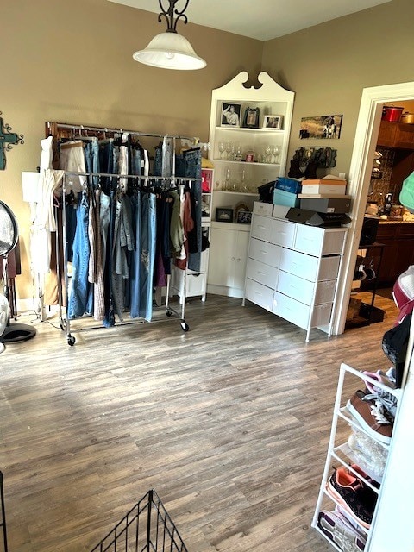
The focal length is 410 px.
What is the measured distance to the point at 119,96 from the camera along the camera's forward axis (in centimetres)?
402

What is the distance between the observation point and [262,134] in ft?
15.7

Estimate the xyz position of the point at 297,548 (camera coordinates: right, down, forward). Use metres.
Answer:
(0.39, 1.18, 1.77)

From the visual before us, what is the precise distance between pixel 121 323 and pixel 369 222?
259 centimetres

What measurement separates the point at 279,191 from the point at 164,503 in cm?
300

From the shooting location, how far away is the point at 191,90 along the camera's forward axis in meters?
4.41

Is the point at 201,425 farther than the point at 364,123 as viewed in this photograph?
No

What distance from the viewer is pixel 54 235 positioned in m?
3.81

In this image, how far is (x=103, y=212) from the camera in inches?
130

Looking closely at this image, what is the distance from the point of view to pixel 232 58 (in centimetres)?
454

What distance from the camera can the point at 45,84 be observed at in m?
3.66

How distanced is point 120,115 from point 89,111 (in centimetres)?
31

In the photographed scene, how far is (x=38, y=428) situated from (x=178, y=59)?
91.0 inches

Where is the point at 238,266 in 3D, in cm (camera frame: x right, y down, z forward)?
(37, -12, 479)

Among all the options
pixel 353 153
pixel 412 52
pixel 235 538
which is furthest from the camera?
pixel 353 153

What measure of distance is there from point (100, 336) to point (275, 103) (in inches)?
123

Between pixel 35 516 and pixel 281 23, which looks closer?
pixel 35 516

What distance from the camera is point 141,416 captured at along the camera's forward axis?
2.59 metres

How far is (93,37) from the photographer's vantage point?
376 centimetres

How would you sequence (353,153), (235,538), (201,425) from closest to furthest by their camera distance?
(235,538), (201,425), (353,153)

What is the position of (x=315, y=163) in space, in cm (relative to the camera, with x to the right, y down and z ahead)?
(107, -111, 405)

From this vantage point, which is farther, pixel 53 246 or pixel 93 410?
pixel 53 246

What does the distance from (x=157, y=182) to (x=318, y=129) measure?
5.57ft
